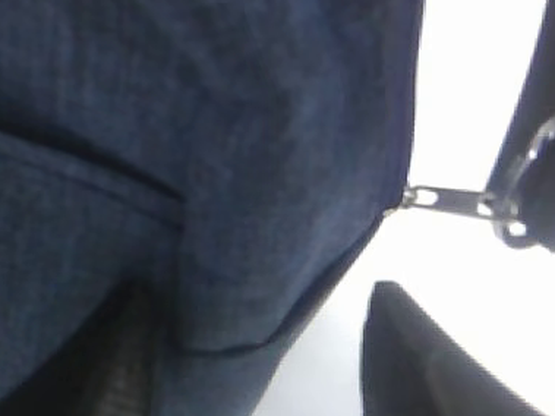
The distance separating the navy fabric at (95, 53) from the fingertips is 57 mm.
